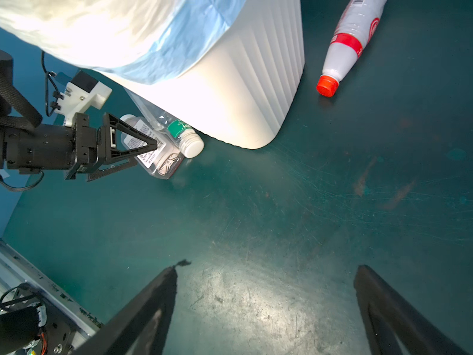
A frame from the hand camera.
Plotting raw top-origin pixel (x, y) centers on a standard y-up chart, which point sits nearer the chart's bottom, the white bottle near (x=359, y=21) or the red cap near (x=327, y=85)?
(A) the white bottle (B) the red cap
A
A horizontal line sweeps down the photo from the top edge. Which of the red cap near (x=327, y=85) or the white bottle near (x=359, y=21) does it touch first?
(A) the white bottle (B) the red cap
A
